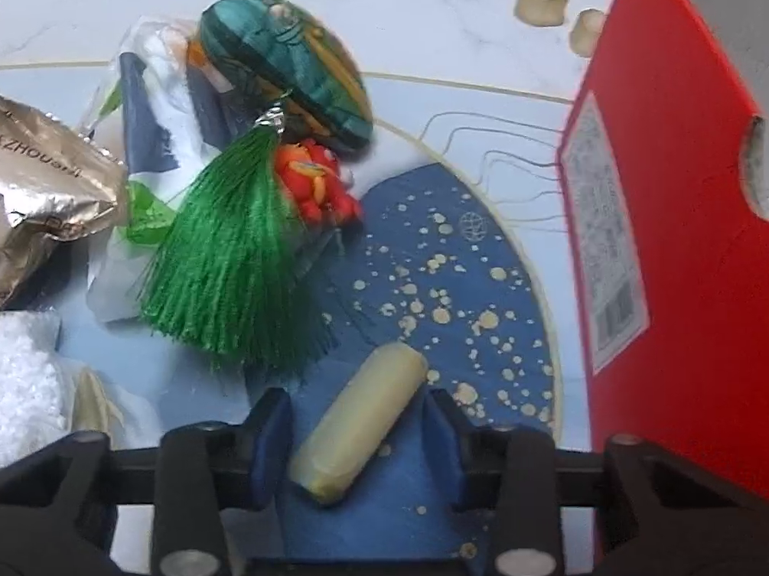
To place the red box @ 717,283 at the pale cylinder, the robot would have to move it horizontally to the left in the image.
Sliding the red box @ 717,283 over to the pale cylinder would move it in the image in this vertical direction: down.
